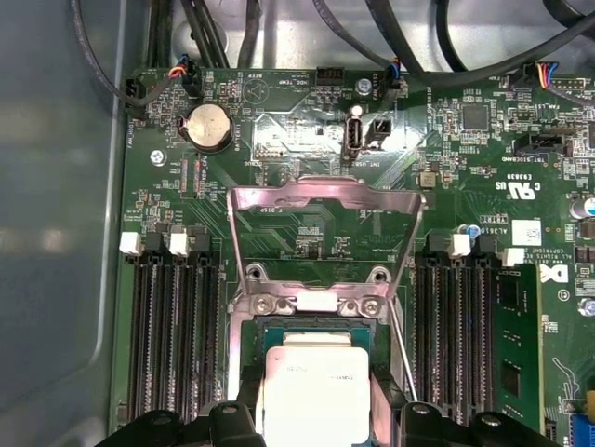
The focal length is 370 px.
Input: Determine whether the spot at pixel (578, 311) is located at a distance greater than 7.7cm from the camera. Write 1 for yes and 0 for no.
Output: 1
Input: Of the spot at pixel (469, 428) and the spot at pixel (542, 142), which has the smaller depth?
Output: The spot at pixel (469, 428).
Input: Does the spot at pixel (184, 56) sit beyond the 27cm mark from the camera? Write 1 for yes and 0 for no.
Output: 0
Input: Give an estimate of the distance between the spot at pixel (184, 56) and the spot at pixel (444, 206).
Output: 13cm.
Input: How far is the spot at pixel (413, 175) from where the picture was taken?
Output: 17cm.
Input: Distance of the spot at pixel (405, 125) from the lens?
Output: 17cm.
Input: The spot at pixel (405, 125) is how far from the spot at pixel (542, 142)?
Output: 6cm.
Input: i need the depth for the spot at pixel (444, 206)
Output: 17cm.
